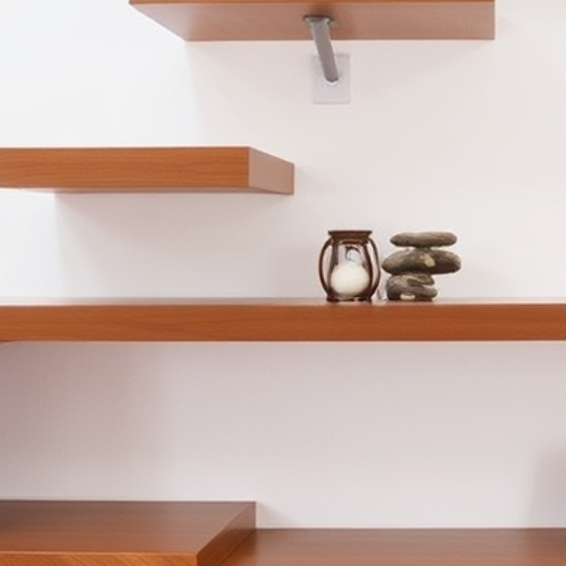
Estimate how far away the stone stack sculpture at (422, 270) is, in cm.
214.1
